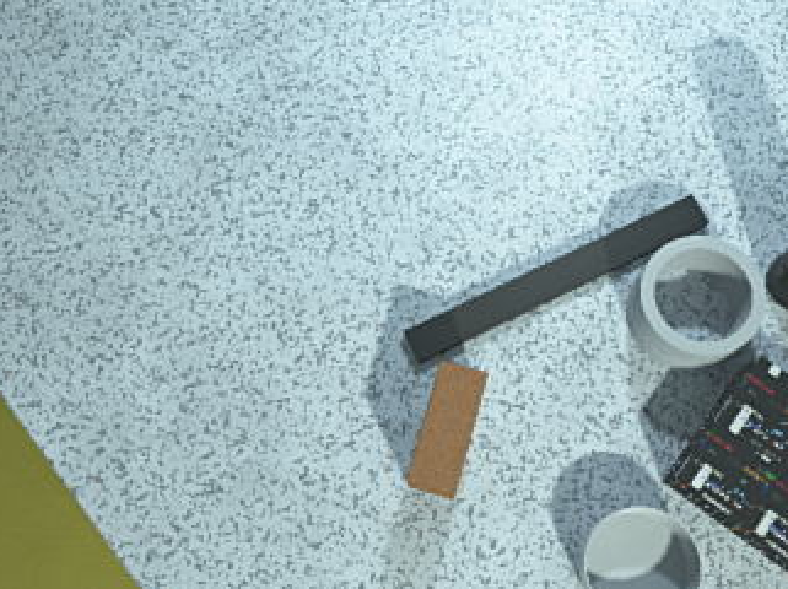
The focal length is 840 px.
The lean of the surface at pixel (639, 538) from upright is 90 degrees.
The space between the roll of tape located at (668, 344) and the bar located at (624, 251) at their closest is 9 mm.
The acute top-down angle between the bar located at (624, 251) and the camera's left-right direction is 26 degrees.
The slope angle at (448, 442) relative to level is 0 degrees.
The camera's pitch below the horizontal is 71 degrees.
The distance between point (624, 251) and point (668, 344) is 99 mm.
